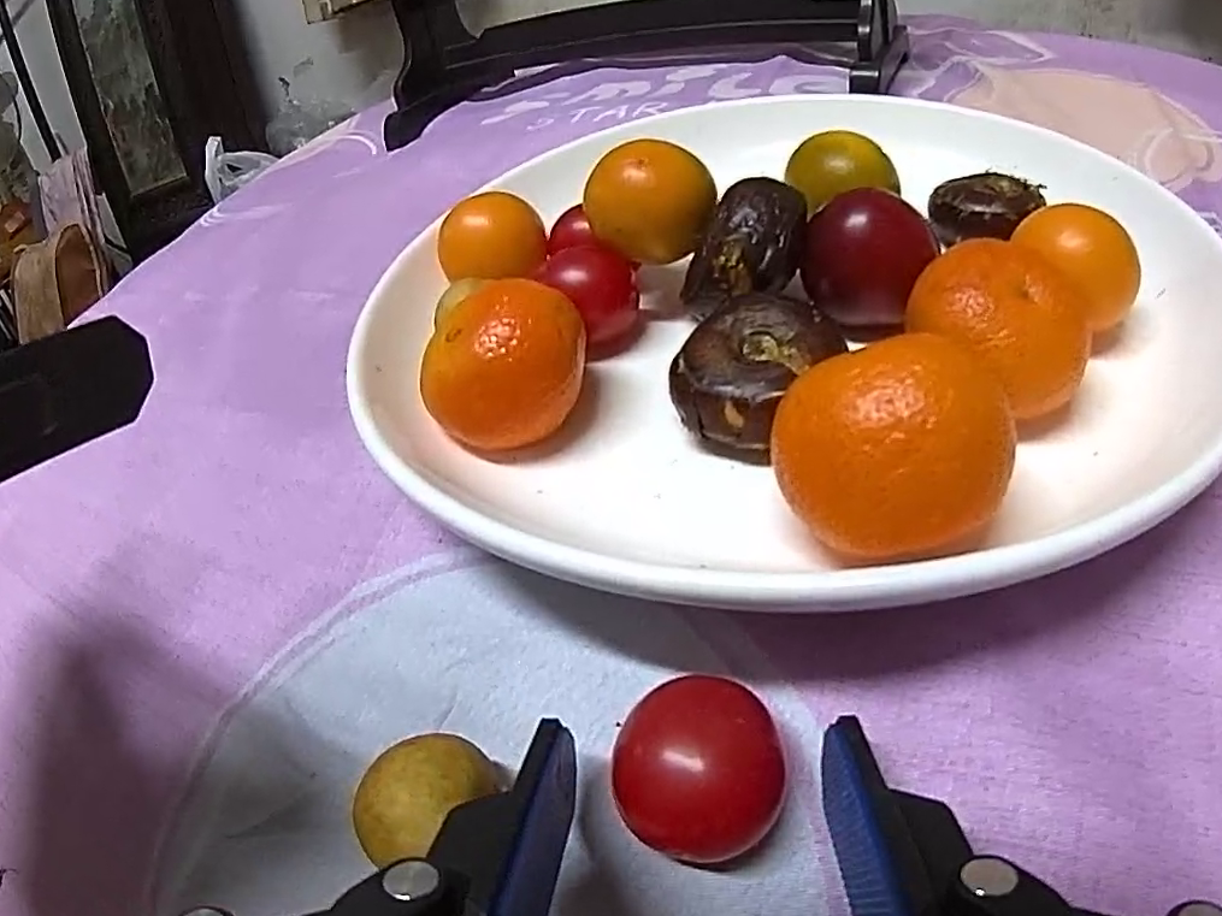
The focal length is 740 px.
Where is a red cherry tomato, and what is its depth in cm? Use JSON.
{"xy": [698, 786], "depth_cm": 10.6}
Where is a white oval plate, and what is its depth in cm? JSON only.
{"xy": [1170, 489], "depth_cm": 10.7}
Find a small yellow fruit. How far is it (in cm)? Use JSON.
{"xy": [419, 796], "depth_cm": 11.0}
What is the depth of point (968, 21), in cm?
43.6
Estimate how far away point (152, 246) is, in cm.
131.7
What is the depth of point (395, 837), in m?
0.108
